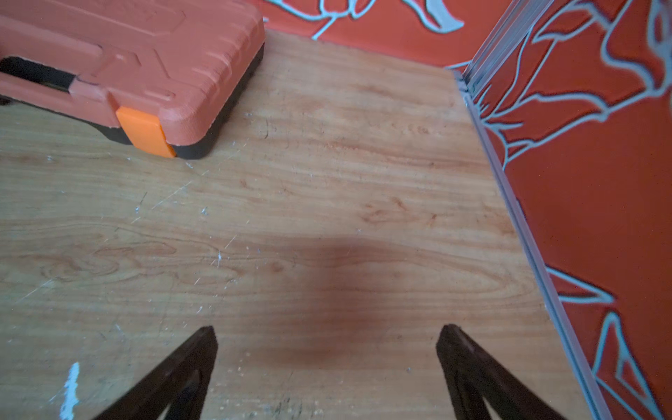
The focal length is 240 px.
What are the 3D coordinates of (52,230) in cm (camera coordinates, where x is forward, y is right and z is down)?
(17.8, -20.9, 1.8)

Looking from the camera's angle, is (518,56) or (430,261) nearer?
(430,261)

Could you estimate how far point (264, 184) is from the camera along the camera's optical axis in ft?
0.765

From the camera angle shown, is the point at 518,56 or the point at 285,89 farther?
the point at 518,56

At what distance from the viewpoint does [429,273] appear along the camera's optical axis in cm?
22.6

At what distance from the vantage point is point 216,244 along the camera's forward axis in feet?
0.648

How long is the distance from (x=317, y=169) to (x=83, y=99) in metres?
0.195

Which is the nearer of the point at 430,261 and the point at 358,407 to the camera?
the point at 358,407

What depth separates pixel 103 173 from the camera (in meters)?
0.206

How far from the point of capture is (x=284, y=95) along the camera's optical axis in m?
0.299

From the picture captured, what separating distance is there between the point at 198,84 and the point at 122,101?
0.057 m

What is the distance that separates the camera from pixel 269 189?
23.2 centimetres

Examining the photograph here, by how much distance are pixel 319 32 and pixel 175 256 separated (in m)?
0.412

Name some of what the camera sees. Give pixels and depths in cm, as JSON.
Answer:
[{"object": "shut orange toolbox", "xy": [127, 69], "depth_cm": 19.1}]

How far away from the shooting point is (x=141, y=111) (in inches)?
7.36

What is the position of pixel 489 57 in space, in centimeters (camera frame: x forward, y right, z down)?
(42.6, 29.2, -24.9)

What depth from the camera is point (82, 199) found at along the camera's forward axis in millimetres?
192

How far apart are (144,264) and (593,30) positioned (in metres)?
0.523
